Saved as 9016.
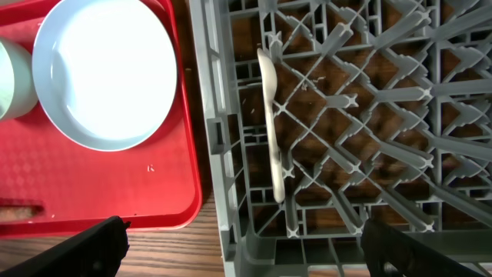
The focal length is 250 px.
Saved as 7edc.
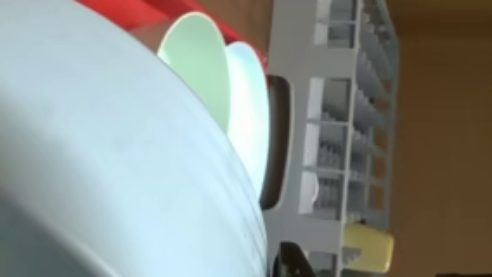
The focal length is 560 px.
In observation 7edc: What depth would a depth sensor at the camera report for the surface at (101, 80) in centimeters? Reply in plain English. 7.3 centimetres, roughly.
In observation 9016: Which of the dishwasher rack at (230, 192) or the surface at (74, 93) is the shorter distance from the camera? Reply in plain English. The dishwasher rack at (230, 192), by the look of it.
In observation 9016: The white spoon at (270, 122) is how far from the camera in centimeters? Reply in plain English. Around 23.8 centimetres.
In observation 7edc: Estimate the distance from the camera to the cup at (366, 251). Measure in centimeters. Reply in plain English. Approximately 81.2 centimetres.
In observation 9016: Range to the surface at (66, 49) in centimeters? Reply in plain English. Around 31.0 centimetres.
